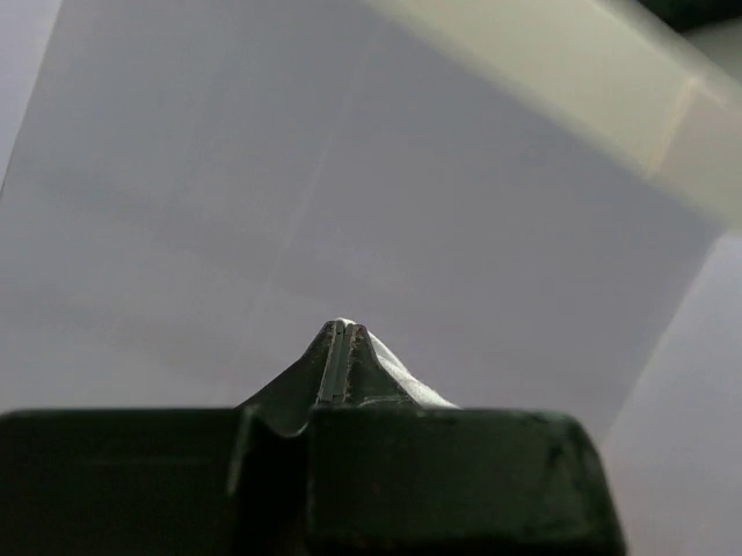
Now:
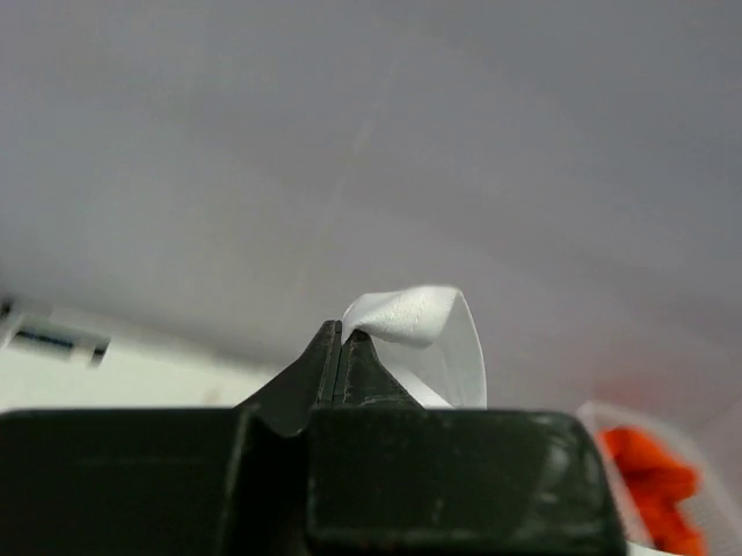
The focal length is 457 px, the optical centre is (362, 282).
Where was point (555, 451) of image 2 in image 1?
on the gripper
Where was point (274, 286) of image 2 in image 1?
hidden
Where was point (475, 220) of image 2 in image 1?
hidden
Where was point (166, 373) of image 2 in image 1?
hidden
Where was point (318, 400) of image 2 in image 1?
on the gripper
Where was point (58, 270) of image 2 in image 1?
out of view
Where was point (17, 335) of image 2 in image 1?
out of view
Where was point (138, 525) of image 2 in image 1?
on the gripper
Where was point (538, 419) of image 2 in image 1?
on the gripper
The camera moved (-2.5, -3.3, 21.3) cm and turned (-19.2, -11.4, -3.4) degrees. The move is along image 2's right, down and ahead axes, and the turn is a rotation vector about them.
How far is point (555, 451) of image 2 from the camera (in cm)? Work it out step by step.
Match in image 1: it moves with the camera, so can't triangulate
Depth by eye ~ 3.3 cm
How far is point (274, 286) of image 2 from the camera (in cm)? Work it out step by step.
Match in image 1: hidden, so can't triangulate
Depth by eye ~ 63.8 cm
